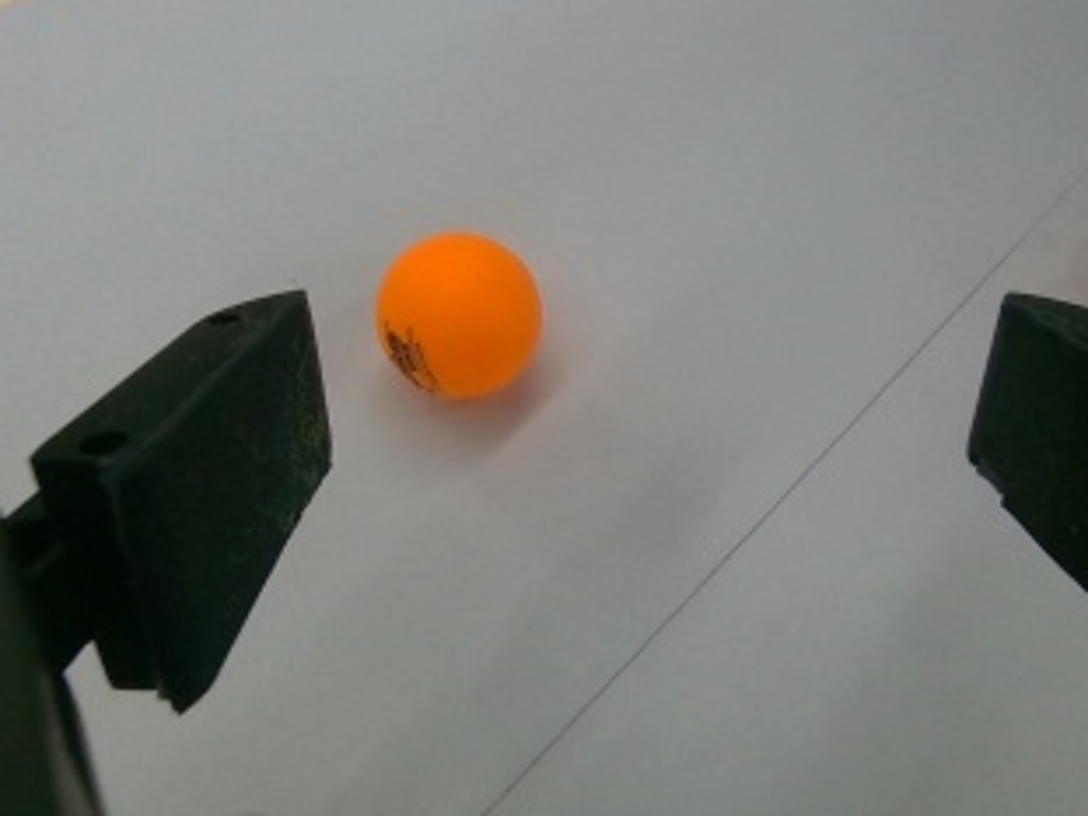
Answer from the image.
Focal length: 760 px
Would you mind estimating how wide the orange ball at x=460, y=295 is, in centimeters? Reply in plain English.
Answer:
roughly 3.8 centimeters
Depth to the orange ball at x=460, y=295, please. I need it in centimeters. Reply in plain English.
Answer:
Around 17.0 centimeters.
